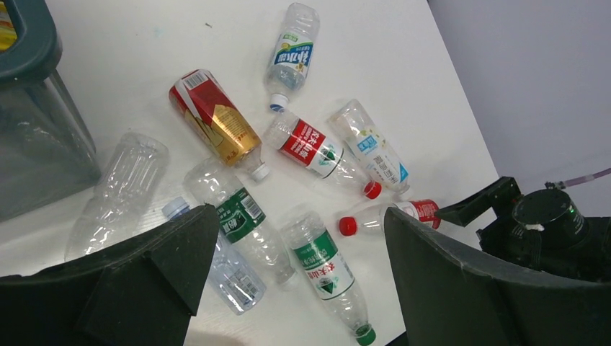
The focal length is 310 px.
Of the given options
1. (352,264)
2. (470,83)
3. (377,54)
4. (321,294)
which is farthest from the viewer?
(470,83)

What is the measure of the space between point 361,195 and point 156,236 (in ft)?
1.67

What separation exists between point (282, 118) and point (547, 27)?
0.59m

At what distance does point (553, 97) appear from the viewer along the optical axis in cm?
66.1

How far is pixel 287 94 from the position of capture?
535 mm

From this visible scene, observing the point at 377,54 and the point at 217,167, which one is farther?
the point at 377,54

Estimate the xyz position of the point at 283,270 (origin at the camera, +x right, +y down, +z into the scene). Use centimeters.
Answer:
(-3.9, 13.9, 46.2)

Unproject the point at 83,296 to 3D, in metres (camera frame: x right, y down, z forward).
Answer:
(-0.047, 0.025, 0.064)

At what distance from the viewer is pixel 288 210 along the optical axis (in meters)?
0.52

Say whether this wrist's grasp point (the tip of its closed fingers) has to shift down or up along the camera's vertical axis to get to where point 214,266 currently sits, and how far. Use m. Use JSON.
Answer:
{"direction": "down", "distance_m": 0.102}

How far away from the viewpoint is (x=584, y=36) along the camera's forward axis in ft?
1.94

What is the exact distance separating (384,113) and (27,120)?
57.6 centimetres

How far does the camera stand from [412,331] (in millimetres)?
108

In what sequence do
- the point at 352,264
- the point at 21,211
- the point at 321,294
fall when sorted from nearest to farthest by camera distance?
the point at 21,211 < the point at 321,294 < the point at 352,264

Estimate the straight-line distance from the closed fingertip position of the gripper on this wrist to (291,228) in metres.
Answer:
0.33

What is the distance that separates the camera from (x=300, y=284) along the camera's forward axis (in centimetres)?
50.5

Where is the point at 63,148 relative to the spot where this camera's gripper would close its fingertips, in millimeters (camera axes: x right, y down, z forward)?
(-199, -40, 107)

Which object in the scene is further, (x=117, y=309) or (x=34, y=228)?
(x=34, y=228)

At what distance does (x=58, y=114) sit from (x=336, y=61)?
51.6cm

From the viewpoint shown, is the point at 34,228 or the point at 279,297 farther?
the point at 279,297

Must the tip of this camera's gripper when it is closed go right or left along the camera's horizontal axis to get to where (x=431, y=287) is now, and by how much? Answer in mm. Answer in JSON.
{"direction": "right", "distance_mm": 40}

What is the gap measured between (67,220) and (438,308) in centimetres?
46.8

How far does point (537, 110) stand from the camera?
694 mm

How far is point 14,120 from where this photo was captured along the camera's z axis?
0.18 m

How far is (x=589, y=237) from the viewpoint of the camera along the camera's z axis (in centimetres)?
31.9

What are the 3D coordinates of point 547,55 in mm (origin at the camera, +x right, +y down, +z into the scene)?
(497, -253, 644)

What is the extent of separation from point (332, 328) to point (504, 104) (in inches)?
25.51
